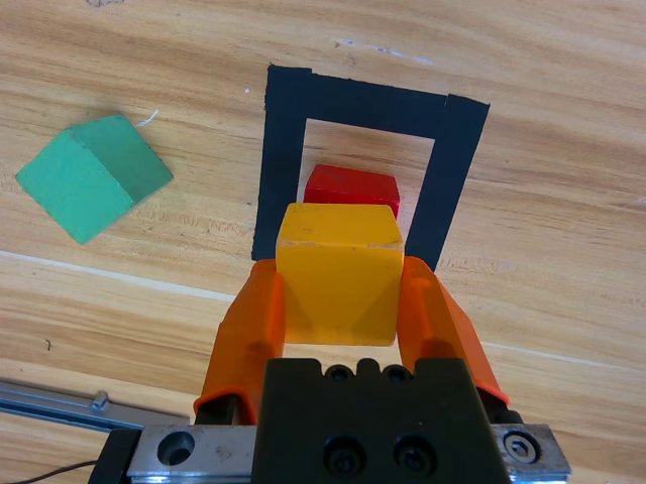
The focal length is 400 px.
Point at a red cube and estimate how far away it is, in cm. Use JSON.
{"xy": [350, 188], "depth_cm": 17.2}
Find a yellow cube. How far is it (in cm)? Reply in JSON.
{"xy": [340, 272], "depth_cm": 12.8}
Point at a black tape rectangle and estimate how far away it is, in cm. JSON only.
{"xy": [287, 161], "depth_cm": 20.0}
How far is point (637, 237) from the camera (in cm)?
19.9
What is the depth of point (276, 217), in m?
0.213
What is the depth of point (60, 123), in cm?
20.1
